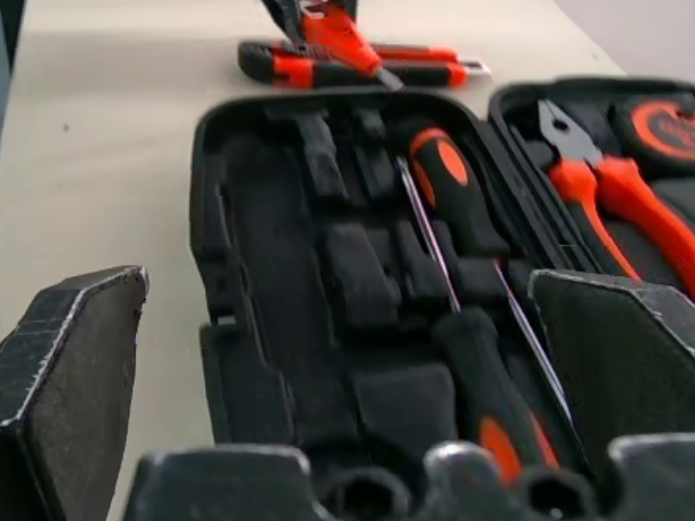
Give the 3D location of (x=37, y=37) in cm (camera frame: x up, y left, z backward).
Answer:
(13.7, 18.9, -37.0)

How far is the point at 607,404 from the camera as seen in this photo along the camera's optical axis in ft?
0.269

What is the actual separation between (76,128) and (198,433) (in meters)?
0.190

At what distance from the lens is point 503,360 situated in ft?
0.740

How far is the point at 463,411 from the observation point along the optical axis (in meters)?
0.208

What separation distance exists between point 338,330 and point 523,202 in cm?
10.2

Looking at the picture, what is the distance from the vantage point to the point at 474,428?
202mm

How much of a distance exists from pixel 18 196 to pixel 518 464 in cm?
23.9

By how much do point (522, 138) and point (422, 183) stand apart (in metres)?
0.063

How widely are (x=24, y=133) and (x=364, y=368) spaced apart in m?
0.218

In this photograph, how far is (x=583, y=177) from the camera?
0.950 ft

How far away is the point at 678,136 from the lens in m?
0.326

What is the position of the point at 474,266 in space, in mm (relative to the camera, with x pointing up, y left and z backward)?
(-2, -50, -252)

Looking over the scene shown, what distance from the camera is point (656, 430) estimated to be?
2.82 inches

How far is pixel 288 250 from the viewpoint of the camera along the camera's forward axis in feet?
0.865

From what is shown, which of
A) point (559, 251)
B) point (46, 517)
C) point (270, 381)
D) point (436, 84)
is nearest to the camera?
point (46, 517)

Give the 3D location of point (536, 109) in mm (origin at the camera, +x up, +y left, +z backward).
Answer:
(80, -99, -340)

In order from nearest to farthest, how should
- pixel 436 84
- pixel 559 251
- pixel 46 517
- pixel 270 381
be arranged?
pixel 46 517 < pixel 270 381 < pixel 559 251 < pixel 436 84

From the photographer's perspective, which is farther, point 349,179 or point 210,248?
point 349,179

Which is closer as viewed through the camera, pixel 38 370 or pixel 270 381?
pixel 38 370

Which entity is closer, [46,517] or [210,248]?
[46,517]

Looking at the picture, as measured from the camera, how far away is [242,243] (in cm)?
25.9

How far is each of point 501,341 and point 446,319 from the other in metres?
0.022
